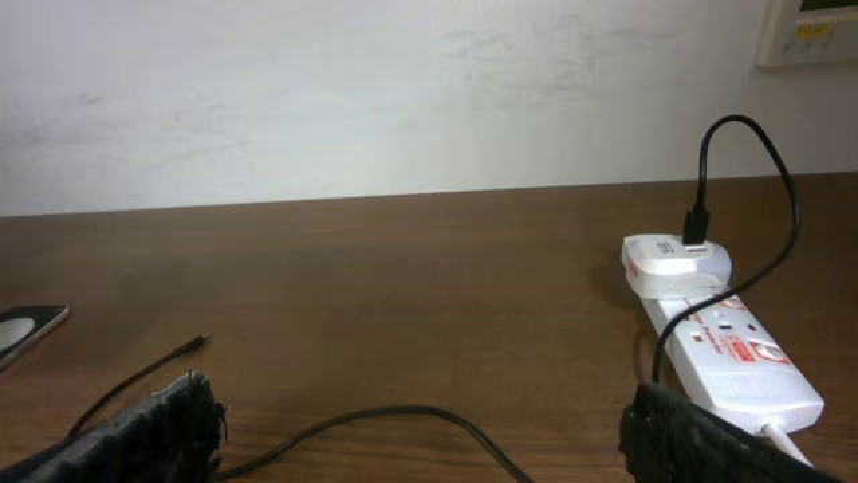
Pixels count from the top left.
Input: The white adapter seen at (675, 270), left of the hand or right of it?
Output: right
Input: How far forward of the tool tip is the white adapter seen at (675, 270), along the tool axis? I need it in cm.
Output: 21.8
